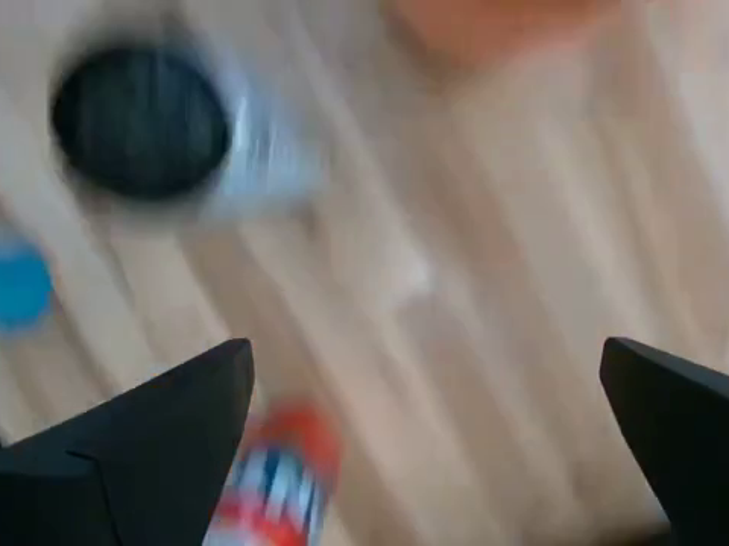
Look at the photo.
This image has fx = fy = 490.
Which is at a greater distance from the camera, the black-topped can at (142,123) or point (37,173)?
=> point (37,173)
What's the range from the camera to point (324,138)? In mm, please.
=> 291
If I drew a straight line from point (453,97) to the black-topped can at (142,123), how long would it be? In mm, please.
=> 186
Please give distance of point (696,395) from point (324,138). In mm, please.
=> 249
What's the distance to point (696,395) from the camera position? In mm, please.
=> 76
